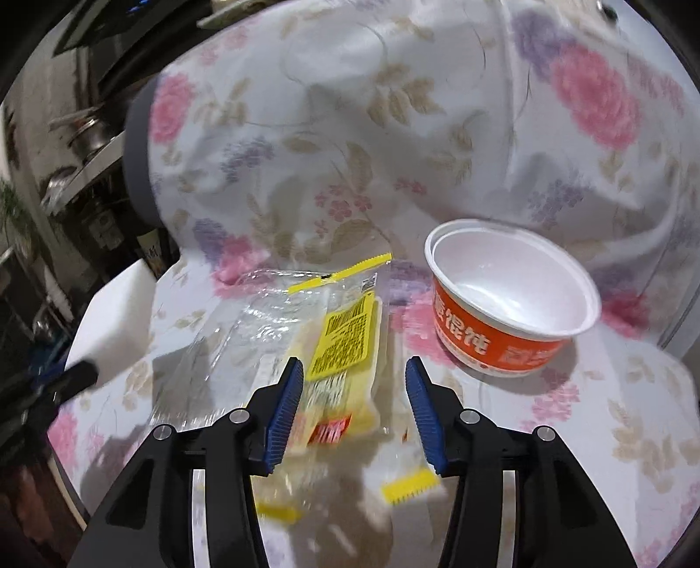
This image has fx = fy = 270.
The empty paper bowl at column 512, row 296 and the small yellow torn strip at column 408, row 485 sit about 19.5 cm from each other.
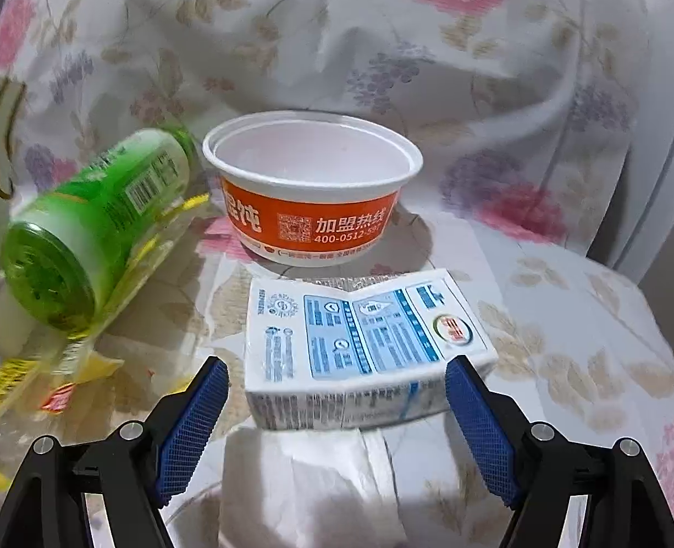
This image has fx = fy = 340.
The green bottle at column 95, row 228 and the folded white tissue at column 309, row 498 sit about 14.6 cm from each other.
